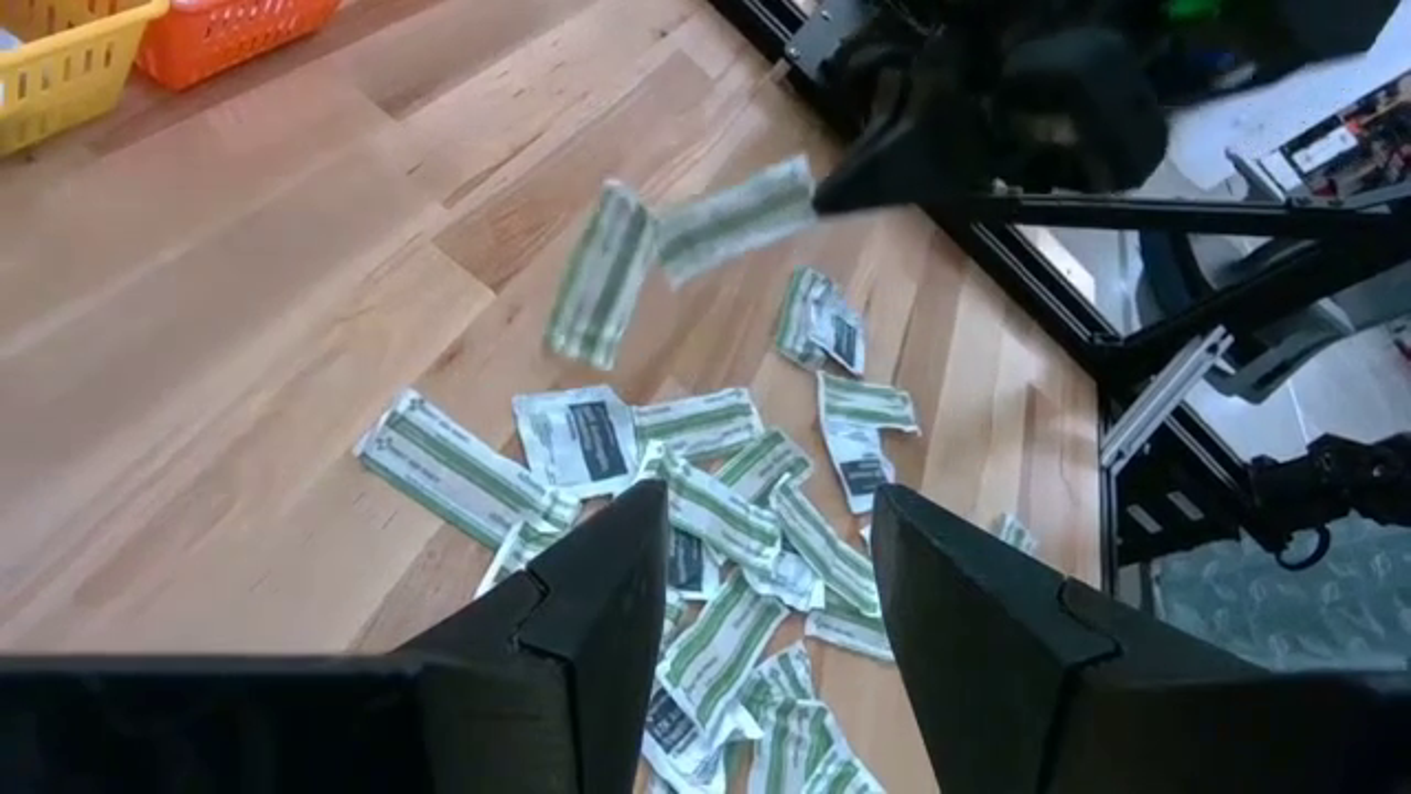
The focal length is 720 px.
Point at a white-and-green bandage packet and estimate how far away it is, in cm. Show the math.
Position in the image: (419, 451)
Edge pixels: (378, 421), (525, 519)
Size in the image = √((525 - 378)² + (519 - 421)²) = 177 px
Physical size ≈ 6.9 cm
Distance = focal length · physical size / size in the image = 720 · 6.9 / 177 = 28.1 cm
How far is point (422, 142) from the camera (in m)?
0.349
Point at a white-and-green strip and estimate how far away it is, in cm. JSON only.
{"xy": [841, 563], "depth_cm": 38.0}
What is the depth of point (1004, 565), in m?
0.077
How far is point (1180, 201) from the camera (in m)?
0.568
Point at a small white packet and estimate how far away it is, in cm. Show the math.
Position in the image: (576, 422)
Edge pixels: (524, 450), (634, 436)
Size in the image = √((634 - 524)² + (450 - 436)²) = 111 px
Physical size ≈ 5.3 cm
Distance = focal length · physical size / size in the image = 720 · 5.3 / 111 = 34.4 cm
